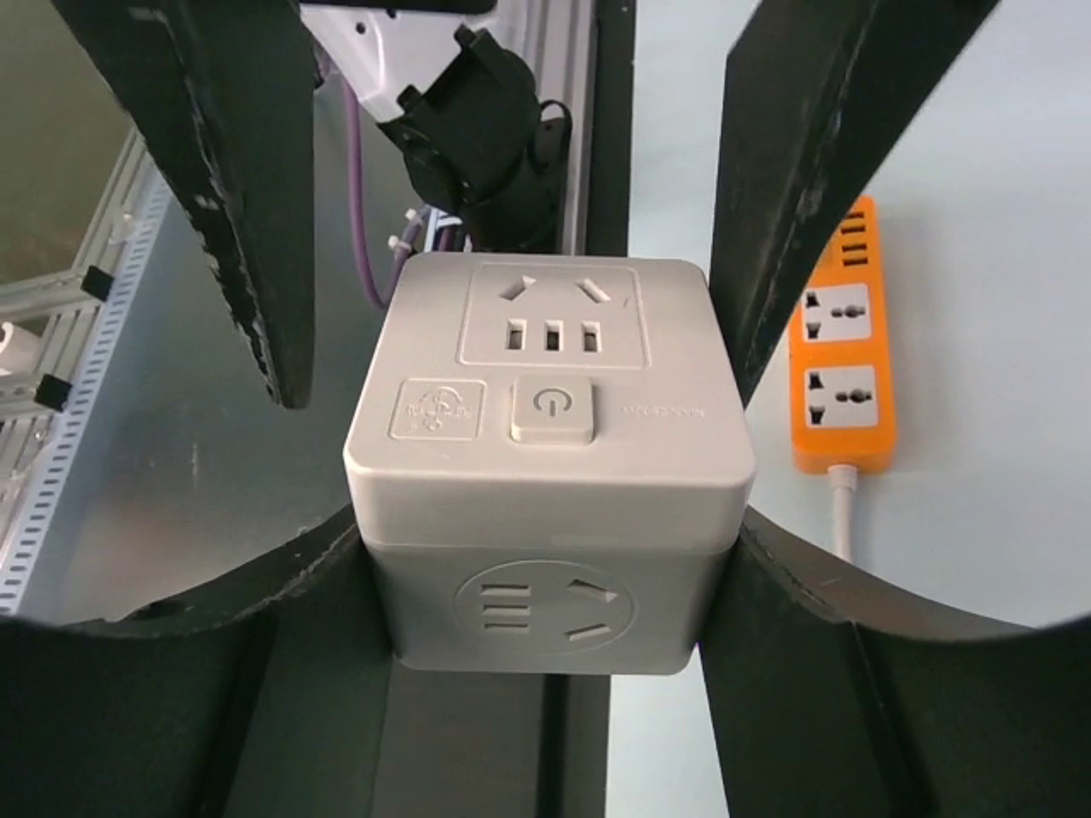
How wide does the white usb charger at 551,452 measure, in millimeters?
Roughly 59 millimeters
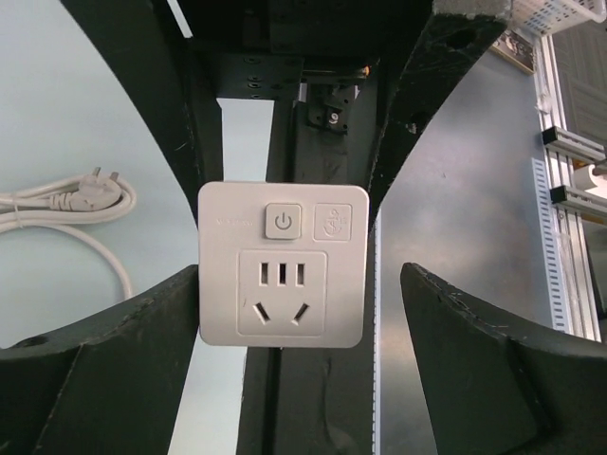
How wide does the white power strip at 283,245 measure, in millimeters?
Roughly 56 millimeters
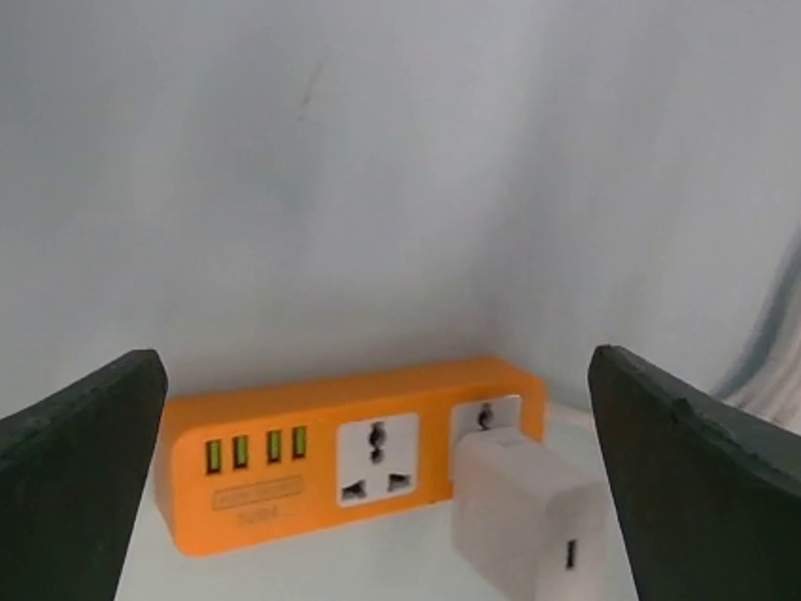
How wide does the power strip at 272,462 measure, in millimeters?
Roughly 54 millimeters
